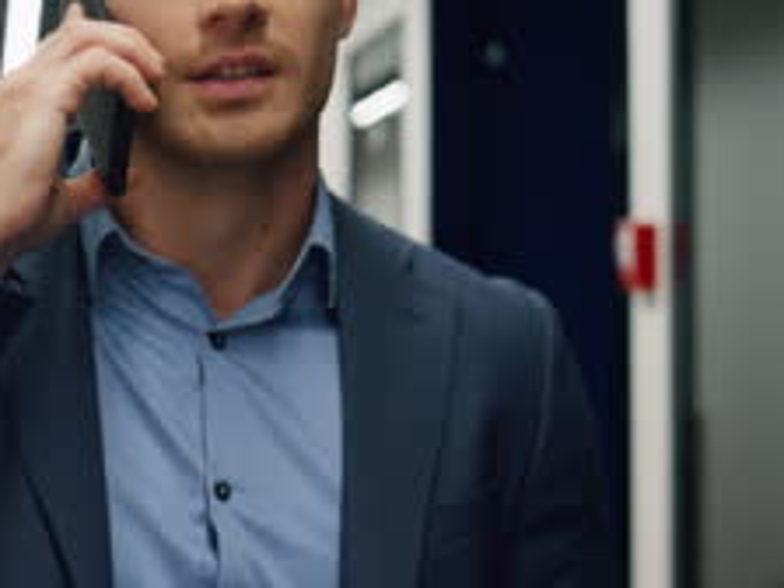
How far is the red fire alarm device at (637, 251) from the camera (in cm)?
287.1
